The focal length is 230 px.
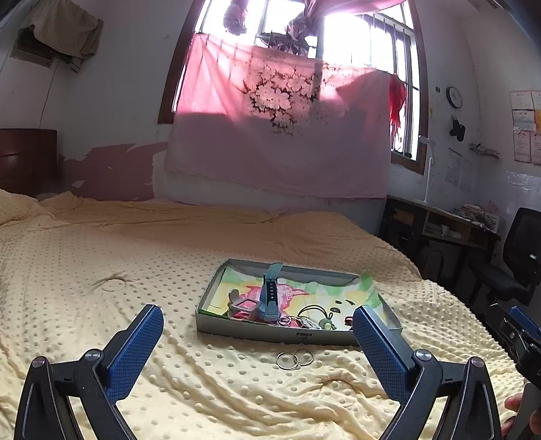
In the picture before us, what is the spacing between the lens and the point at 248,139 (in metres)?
1.21

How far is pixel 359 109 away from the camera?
4.017ft

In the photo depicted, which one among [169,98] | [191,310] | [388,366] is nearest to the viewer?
[388,366]

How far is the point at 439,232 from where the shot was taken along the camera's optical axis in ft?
3.50

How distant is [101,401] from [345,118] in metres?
1.46

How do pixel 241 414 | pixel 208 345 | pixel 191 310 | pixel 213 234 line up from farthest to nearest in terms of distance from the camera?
pixel 213 234
pixel 191 310
pixel 208 345
pixel 241 414

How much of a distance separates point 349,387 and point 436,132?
182.2 centimetres

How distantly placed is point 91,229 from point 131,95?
98.5 cm

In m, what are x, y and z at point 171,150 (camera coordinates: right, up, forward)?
(-0.561, 0.415, 1.180)

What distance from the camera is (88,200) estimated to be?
1042 millimetres

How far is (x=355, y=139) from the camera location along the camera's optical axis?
124.8cm

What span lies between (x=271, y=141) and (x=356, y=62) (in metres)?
0.89

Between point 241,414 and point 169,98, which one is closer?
point 241,414

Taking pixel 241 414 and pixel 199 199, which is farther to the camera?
pixel 199 199

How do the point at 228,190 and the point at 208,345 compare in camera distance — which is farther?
the point at 228,190

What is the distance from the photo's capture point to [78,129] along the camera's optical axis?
1060 millimetres

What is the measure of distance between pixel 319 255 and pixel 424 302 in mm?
433

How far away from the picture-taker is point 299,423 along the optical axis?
0.17m

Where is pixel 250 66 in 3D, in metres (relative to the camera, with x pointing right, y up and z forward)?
(-0.108, 0.939, 1.143)

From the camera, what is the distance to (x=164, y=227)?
2.951 ft

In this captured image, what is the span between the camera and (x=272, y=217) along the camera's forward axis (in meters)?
1.22

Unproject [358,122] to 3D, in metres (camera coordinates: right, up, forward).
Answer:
(0.541, 0.608, 1.235)

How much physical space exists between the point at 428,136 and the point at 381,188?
0.64 meters
